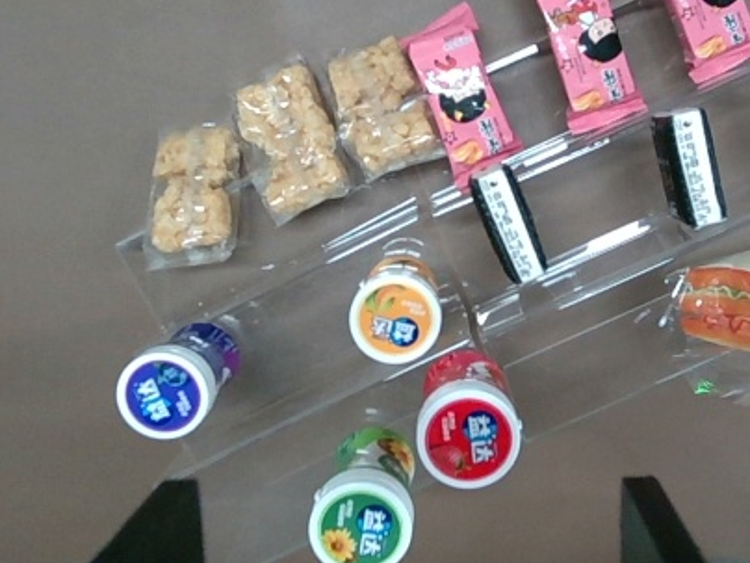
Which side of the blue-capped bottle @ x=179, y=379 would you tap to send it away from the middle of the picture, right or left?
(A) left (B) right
(B) right
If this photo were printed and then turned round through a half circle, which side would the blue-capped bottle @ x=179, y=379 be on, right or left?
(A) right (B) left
(A) right
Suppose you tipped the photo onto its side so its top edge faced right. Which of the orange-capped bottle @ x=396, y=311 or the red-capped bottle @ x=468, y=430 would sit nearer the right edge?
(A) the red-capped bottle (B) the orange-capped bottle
(B) the orange-capped bottle
